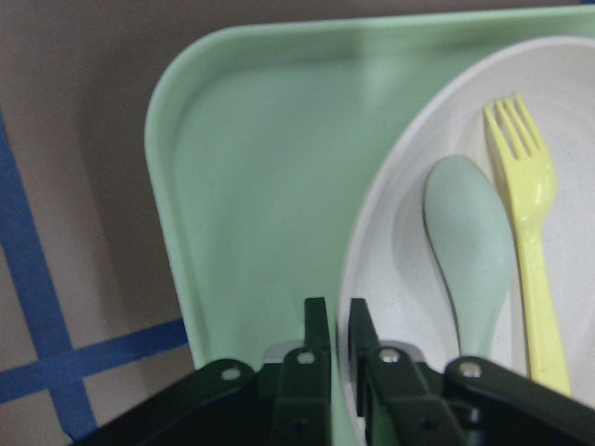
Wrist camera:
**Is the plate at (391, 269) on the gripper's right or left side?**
Right

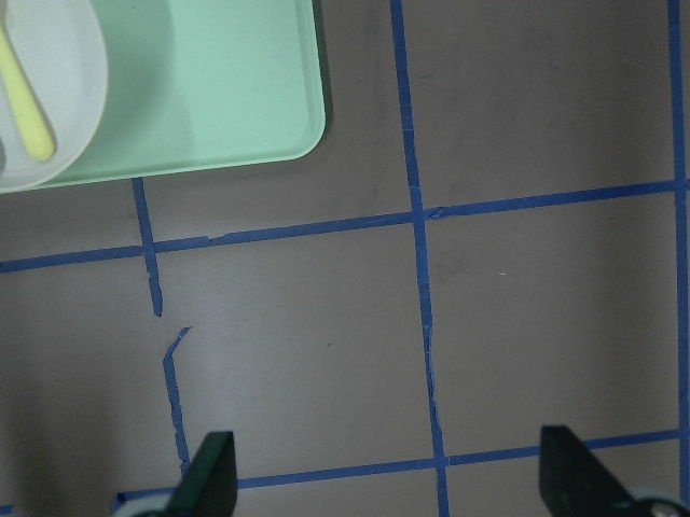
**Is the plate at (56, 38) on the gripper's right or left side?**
Left

